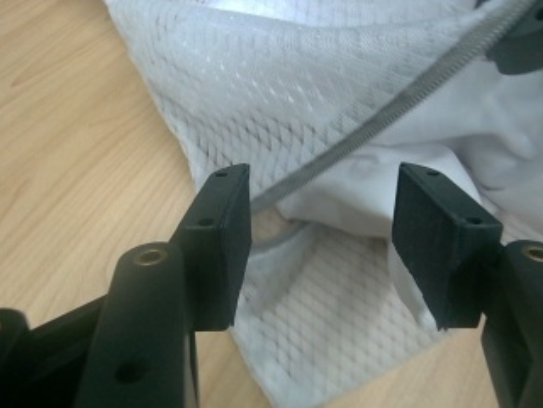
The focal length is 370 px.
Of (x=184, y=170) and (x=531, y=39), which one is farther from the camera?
(x=184, y=170)

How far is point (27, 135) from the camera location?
0.224 metres

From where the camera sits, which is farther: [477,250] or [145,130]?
[145,130]

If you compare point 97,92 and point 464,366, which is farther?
point 97,92

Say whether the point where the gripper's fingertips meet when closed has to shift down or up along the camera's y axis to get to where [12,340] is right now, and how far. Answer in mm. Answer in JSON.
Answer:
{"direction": "down", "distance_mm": 19}

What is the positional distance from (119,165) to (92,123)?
0.121ft

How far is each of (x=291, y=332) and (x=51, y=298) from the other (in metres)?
0.114

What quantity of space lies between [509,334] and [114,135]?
0.218m

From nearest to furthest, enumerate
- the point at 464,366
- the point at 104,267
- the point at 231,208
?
the point at 231,208, the point at 464,366, the point at 104,267

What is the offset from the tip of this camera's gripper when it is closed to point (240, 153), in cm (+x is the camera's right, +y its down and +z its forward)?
(-3.3, -2.5, 6.4)

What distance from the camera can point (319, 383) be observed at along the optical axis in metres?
0.160

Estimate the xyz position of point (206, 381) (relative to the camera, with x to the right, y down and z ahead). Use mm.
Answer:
(-28, 77, 162)

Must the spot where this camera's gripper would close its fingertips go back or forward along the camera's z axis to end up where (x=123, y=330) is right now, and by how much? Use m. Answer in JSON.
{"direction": "back", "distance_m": 0.052}

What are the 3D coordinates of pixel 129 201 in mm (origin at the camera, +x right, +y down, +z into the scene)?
(-75, -1, 203)

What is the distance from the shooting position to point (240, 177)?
103mm

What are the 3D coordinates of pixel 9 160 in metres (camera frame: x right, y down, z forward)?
(-0.146, -0.024, 0.216)

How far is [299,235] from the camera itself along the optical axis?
7.39 inches

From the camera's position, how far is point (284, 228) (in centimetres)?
19.1

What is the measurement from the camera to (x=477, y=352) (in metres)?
0.163

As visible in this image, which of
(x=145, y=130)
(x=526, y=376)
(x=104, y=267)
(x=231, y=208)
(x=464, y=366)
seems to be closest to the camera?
(x=526, y=376)

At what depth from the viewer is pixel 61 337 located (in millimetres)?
68

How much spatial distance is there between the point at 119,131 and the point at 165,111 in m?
0.038

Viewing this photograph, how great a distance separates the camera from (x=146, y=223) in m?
0.197

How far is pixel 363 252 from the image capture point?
0.186 m

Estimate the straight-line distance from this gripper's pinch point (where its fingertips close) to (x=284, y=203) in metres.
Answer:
0.075

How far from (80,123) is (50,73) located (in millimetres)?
48

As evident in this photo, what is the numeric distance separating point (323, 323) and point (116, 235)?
11.3cm
